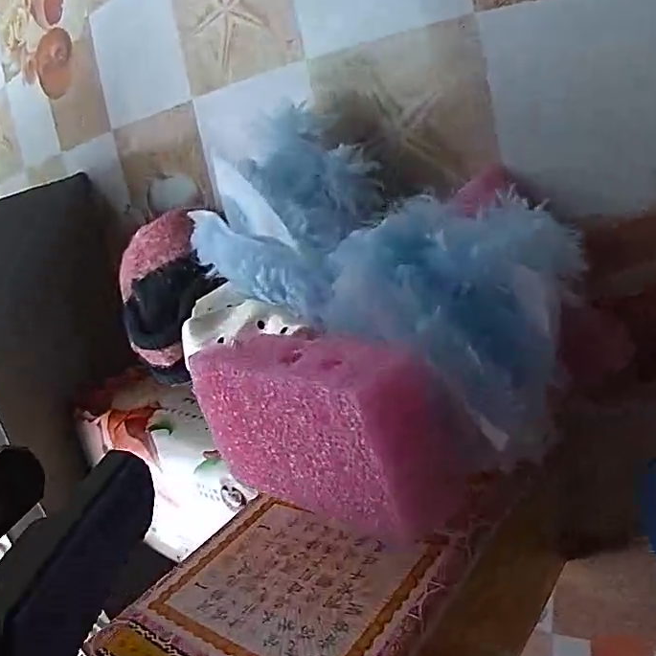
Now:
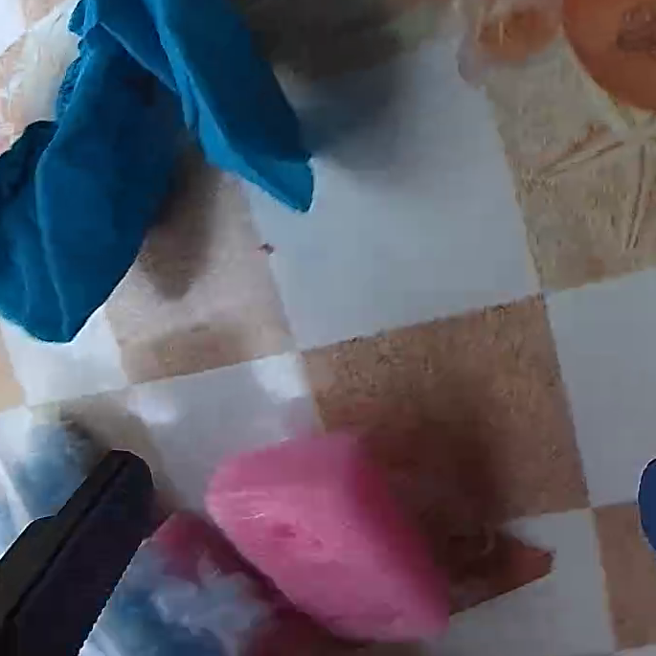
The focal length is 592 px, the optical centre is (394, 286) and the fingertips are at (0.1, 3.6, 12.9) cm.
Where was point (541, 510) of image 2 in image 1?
out of view
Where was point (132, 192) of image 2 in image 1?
out of view
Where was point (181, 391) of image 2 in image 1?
[541, 17]
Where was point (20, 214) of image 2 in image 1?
out of view
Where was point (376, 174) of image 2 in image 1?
out of view
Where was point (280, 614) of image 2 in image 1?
[596, 305]
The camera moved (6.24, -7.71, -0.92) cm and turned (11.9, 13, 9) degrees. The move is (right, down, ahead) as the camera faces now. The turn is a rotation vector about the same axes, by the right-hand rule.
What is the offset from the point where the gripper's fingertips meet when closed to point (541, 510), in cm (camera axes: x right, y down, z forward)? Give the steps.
Same point in image 1: out of view, so can't triangulate
Depth by eye ≈ 15.0 cm
Right of the camera ≈ 4.0 cm
Down from the camera ≈ 6.1 cm
Offset = (right, down, depth) − fingertips = (4.0, 6.1, 15.0) − (0.1, 3.6, 12.9) = (3.9, 2.5, 2.1) cm
Would closing now pinch that exact spot? no
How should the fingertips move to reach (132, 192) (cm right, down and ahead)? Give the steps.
Same point in image 1: out of view, so can't triangulate
Depth by eye ≈ 14.3 cm
Right of the camera ≈ -6.9 cm
Down from the camera ≈ -2.5 cm
Offset = (right, down, depth) − fingertips = (-6.9, -2.5, 14.3) − (0.1, 3.6, 12.9) = (-7.0, -6.1, 1.4) cm
Would closing now pinch that exact spot? no
